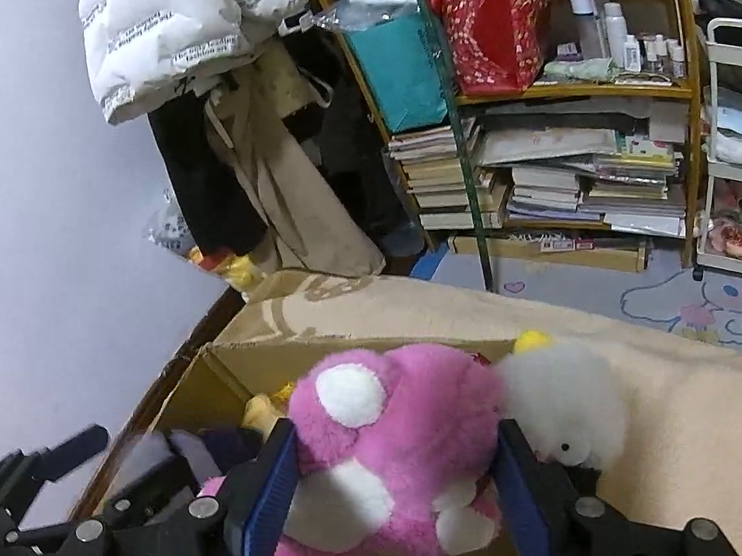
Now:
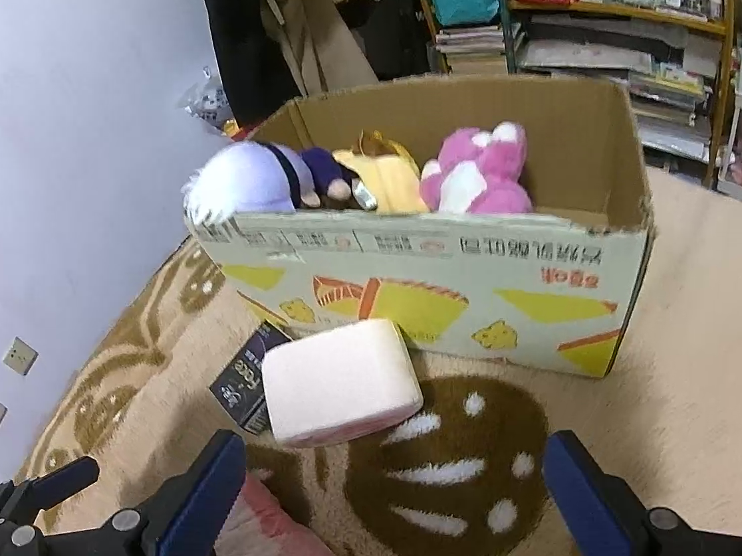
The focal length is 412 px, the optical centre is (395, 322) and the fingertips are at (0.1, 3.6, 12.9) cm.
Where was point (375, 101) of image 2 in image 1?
[279, 356]
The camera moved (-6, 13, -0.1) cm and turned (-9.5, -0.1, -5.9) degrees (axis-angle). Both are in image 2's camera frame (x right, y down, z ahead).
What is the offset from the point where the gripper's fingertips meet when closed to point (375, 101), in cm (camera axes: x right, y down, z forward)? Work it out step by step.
Same point in image 1: (279, 356)
Lens distortion: too large to triangulate
Depth by eye: about 26.4 cm
Right of the camera: about -1.4 cm
Down from the camera: about -15.8 cm
From the fingertips = (right, down, depth) - fingertips = (-1.4, -15.8, 26.4) - (0.1, 3.6, 12.9) = (-1.5, -19.4, 13.5) cm
Between the fingers? no
